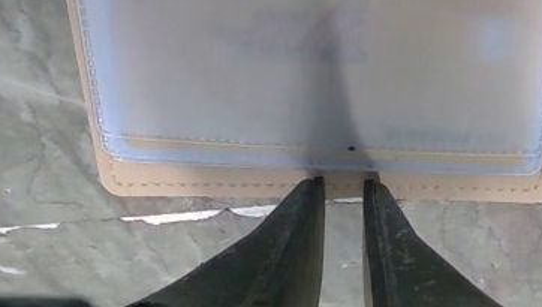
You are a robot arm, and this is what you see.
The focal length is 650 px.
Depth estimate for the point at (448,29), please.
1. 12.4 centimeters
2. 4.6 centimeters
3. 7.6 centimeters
1
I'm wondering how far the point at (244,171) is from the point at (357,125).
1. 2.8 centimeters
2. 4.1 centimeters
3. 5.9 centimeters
1
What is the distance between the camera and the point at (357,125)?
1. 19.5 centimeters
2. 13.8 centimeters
2
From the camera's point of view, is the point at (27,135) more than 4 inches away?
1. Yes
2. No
1
